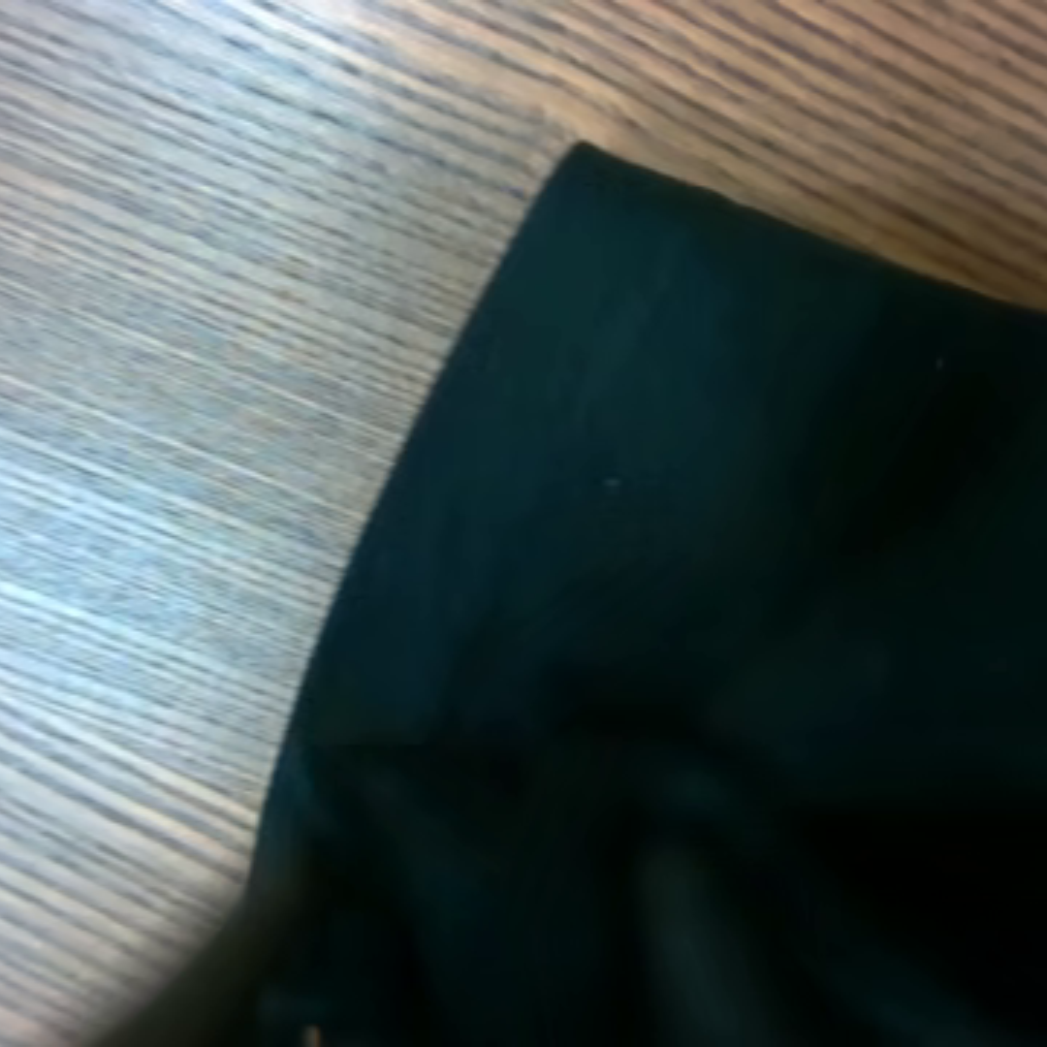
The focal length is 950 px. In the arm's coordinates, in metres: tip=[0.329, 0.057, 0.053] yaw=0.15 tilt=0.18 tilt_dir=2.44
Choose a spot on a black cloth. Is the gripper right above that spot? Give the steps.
Black cloth: at (865, 711)
Spot straight below the gripper: (539, 634)
Offset right in the picture ≈ 0.049 m
Offset up in the picture ≈ -0.009 m
Picture right, in the arm's axes = (cos(yaw), sin(yaw)) = (cos(0.15), sin(0.15)) = (0.989, 0.149)
Picture up, in the arm's axes = (-sin(yaw), cos(yaw)) = (-0.149, 0.989)
Move = offset right × picture right + offset up × picture up = 0.049 × (0.989, 0.149) + (-0.009) × (-0.149, 0.989) = (0.050, -0.002) m
New position = tip + move = (0.329, 0.057) + (0.050, -0.002) = (0.379, 0.055) m
Distance to move = √(0.050² + (-0.002)²) = 0.050 m
Lined up (within 0.02 m)? 0.050 ≥ 0.02, so no
